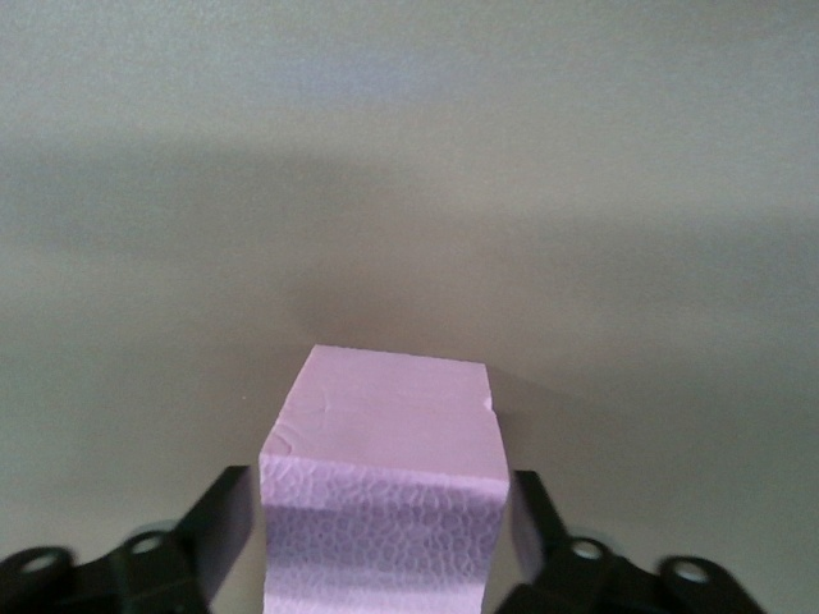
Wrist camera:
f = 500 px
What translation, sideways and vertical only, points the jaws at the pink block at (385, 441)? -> 0.4 centimeters right, 3.4 centimeters up
